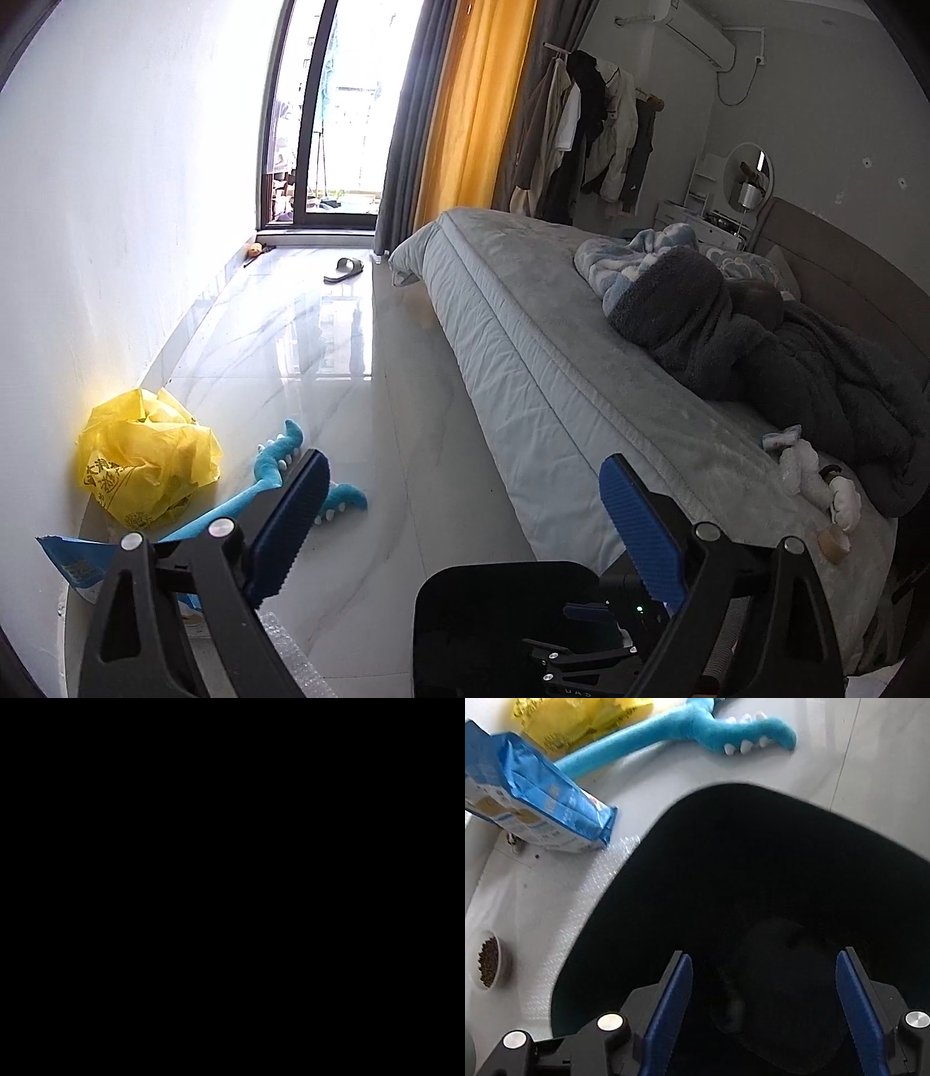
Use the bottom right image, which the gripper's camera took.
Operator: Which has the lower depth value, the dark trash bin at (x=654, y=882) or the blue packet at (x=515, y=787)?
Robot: The dark trash bin
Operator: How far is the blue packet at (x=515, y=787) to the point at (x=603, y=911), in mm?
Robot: 285 millimeters
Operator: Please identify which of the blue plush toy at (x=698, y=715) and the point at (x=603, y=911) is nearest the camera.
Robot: The point at (x=603, y=911)
